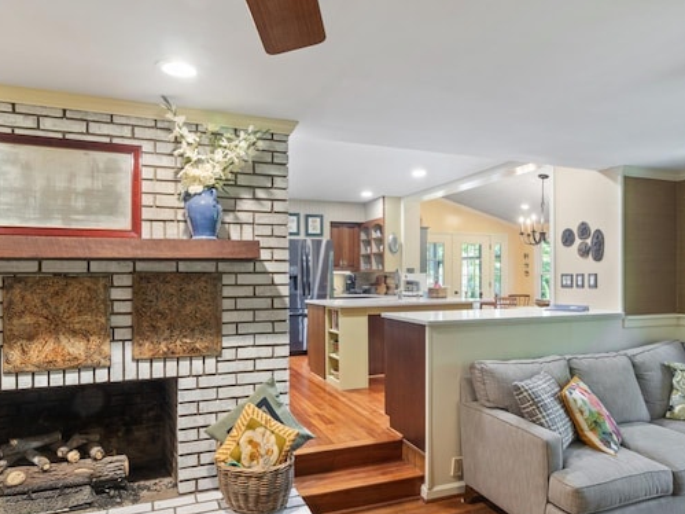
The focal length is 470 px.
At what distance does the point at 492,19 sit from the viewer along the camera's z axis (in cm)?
164

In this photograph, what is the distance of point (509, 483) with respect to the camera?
2566 mm

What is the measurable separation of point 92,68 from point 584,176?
12.3 feet

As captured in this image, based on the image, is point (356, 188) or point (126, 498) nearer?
point (126, 498)

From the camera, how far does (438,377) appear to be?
2.98m

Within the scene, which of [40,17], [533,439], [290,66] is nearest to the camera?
[40,17]

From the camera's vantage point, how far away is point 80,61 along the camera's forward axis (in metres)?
1.91

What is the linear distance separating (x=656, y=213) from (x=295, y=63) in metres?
3.36

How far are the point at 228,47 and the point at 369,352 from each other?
383 cm

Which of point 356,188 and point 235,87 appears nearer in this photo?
point 235,87

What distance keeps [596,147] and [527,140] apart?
53 cm

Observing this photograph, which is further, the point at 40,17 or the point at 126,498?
the point at 126,498

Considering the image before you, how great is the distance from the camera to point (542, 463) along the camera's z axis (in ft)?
7.72

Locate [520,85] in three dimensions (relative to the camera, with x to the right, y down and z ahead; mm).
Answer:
(817, -782, 2215)

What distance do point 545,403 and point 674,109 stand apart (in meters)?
1.68

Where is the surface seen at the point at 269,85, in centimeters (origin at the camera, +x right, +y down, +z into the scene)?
(-34, -78, 220)

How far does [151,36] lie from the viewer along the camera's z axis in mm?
1719

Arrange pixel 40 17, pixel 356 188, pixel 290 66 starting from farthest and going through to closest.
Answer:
pixel 356 188
pixel 290 66
pixel 40 17

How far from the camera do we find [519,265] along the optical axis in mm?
9769

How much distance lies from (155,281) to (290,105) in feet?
3.67

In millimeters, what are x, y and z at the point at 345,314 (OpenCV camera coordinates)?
(24, 568, 4695)

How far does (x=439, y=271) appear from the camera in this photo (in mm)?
9165

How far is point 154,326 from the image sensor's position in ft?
7.55
